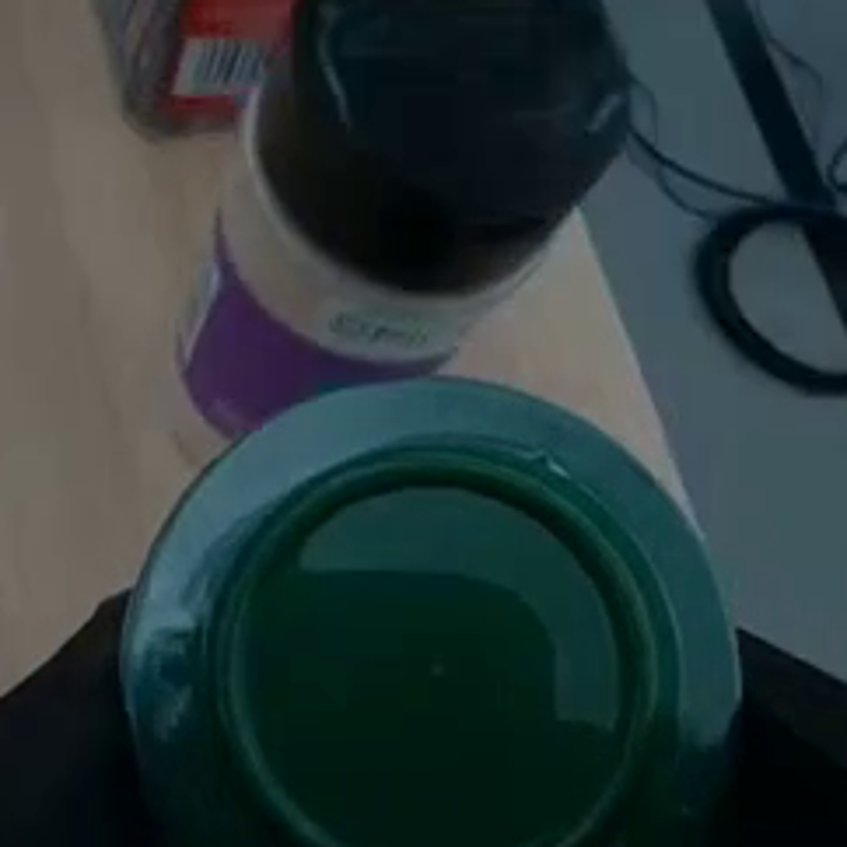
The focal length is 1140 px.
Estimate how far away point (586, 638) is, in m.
0.08
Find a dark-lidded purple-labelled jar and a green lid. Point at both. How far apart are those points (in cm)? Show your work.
Dark-lidded purple-labelled jar: at (404, 183), depth ≈ 14.0 cm
Green lid: at (435, 684), depth ≈ 7.9 cm
Offset across the image ≈ 4.9 cm
Depth offset = 14.0 - 7.9 = 6.1 cm
Straight-line distance = √(offset across the image² + depth offset²) = √(4.9² + 6.1²) = 7.8 cm
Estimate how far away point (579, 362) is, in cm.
26.9
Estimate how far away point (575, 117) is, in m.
0.15
